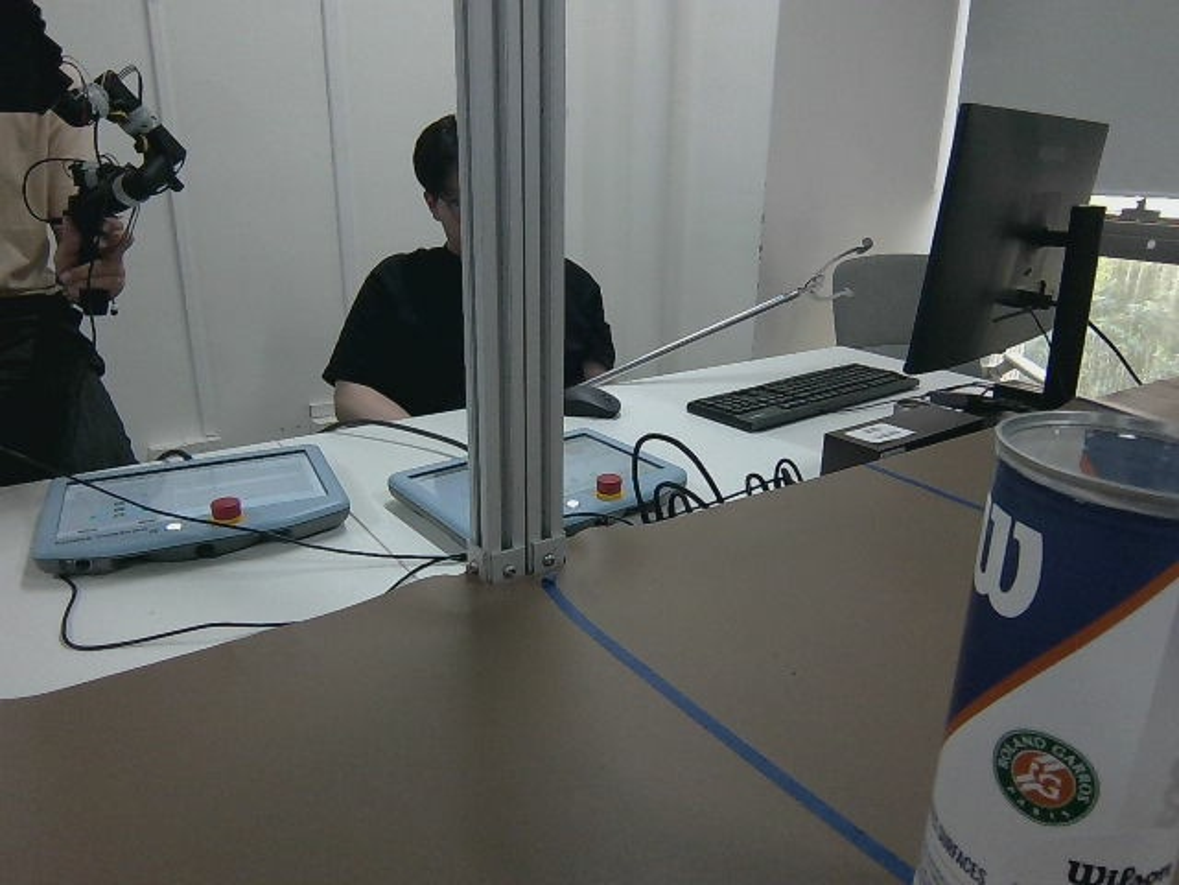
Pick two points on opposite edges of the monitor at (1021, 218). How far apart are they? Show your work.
Actual size ≈ 31.0 cm
Endpoints: (995, 353), (1042, 114)
Apparent size = √((1042 - 995)² + (353 - 114)²) = 244 px
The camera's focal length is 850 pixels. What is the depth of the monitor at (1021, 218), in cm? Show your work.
Distance = focal length × actual size / apparent size = 850 × 31.0 / 244 = 108.0 cm
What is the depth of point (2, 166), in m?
1.231
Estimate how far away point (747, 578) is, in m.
0.617
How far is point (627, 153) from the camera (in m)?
2.597
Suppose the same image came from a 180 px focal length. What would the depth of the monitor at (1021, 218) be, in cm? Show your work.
Distance = focal length × actual size / apparent size = 180 × 31.0 / 244 = 22.9 cm
